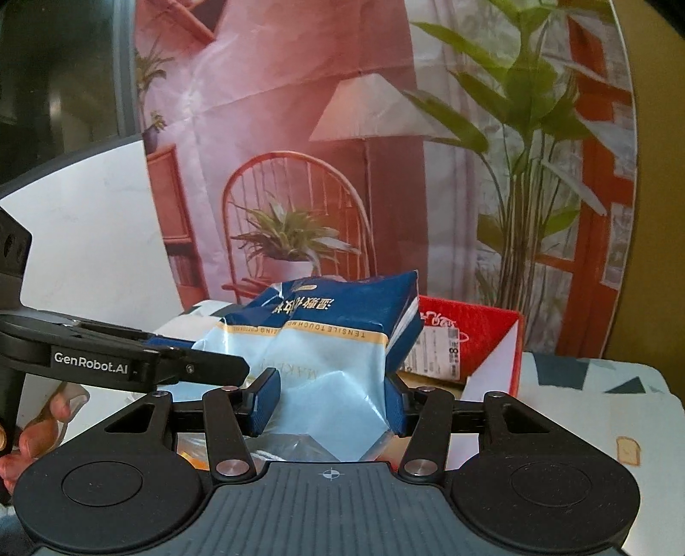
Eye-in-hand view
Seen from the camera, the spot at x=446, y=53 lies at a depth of 15.0 inches.
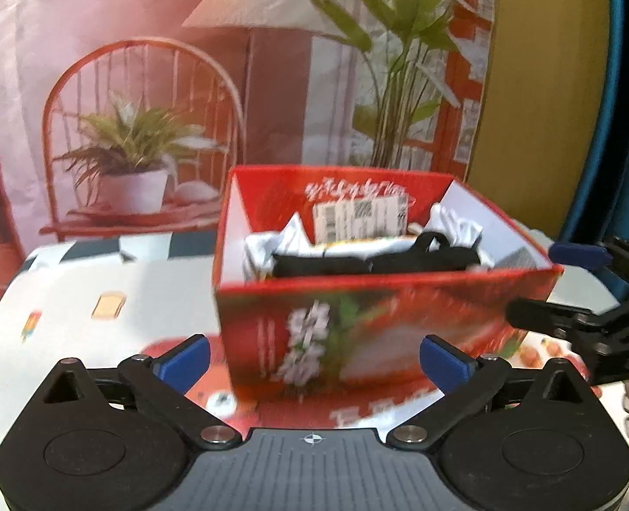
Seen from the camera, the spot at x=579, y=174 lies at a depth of 22.0 inches.
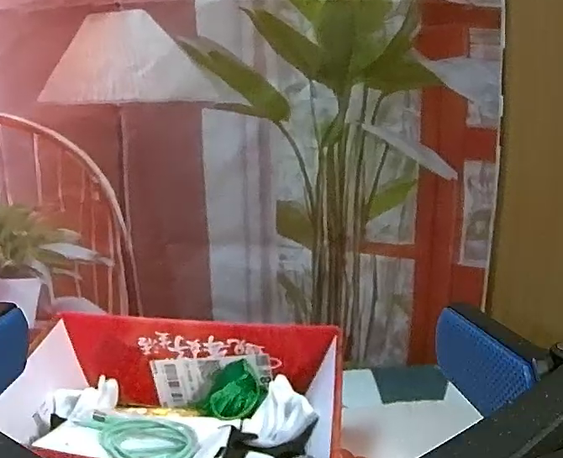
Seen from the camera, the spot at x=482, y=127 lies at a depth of 30.6 inches.
